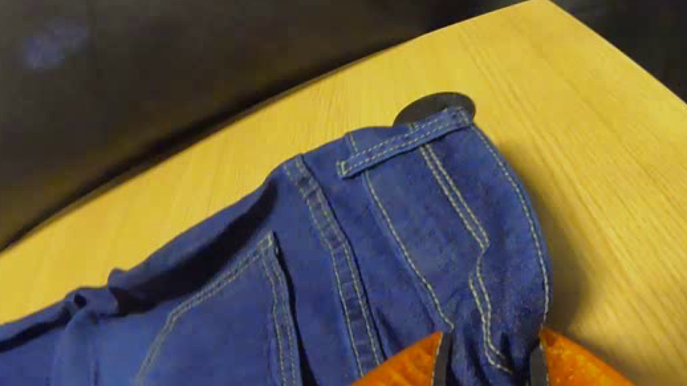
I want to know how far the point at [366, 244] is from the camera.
About 0.201m.
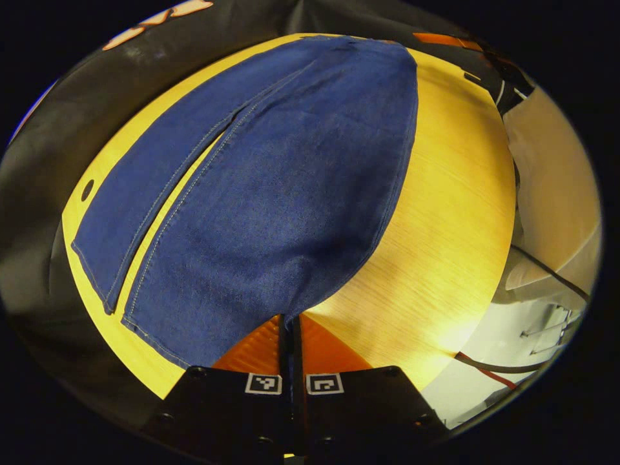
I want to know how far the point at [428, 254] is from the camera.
About 0.146m.
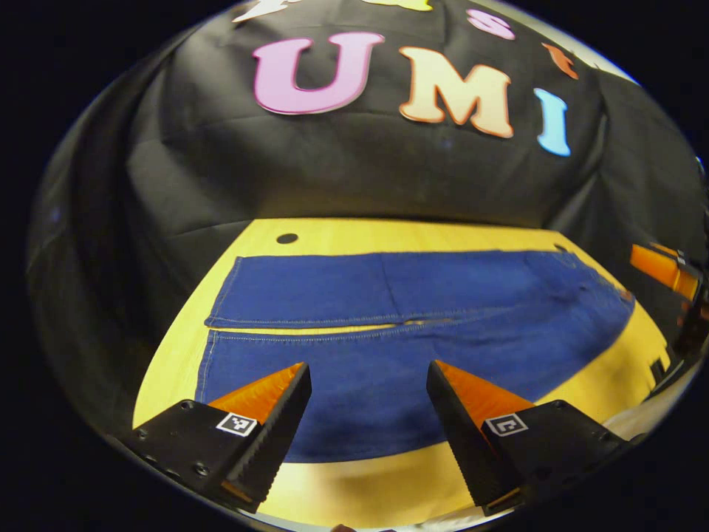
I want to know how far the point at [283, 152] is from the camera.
About 0.440m.
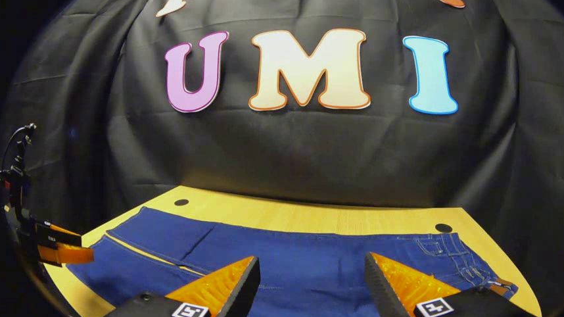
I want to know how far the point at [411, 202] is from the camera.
About 0.576m.
